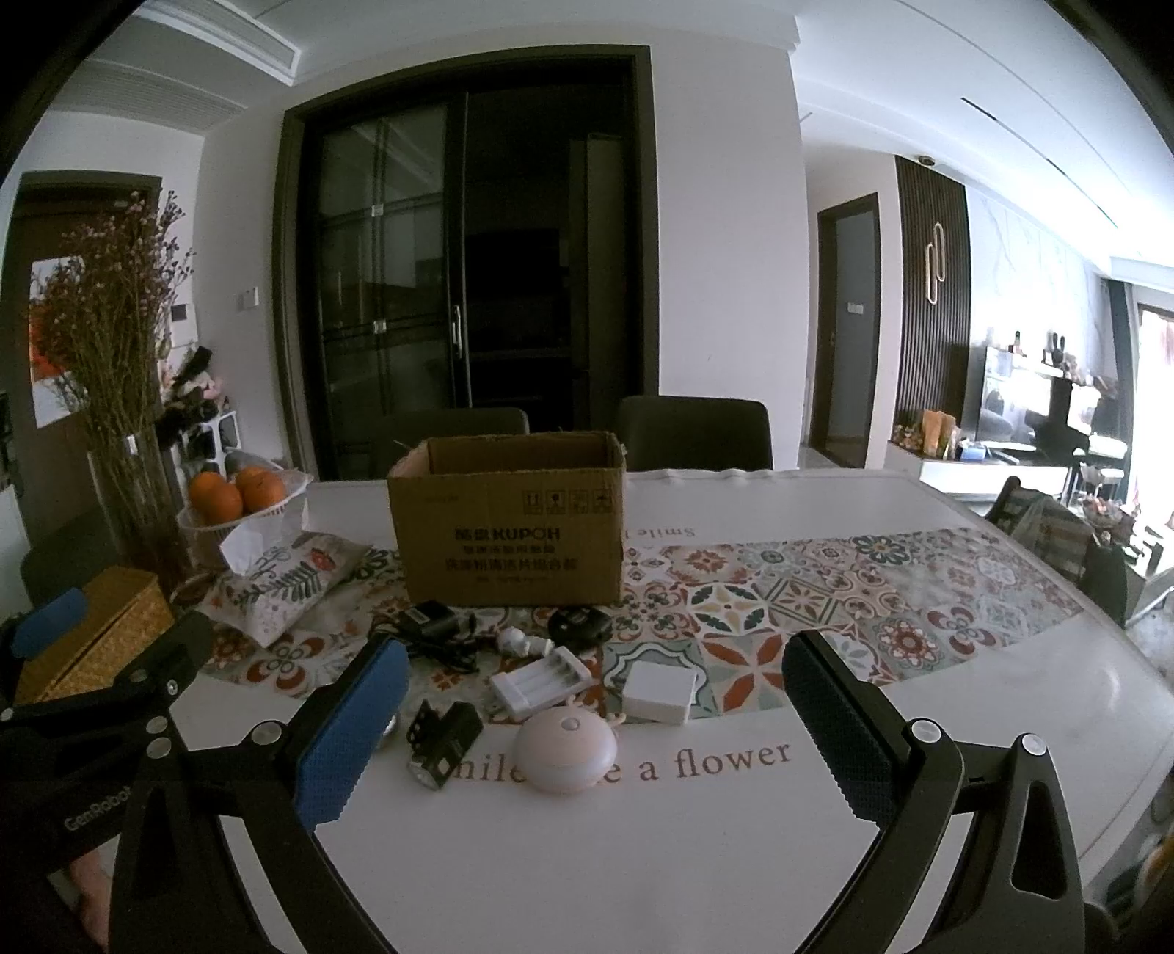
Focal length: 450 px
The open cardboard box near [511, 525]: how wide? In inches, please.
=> Roughly 8.9 in
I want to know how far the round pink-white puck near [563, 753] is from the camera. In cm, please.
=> Roughly 26.5 cm
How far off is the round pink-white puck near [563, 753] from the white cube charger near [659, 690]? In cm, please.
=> Roughly 9.6 cm
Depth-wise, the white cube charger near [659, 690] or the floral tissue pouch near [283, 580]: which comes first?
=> The white cube charger
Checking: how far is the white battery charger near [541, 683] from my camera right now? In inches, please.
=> Roughly 14.0 in
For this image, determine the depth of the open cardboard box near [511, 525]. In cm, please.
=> Roughly 42.3 cm
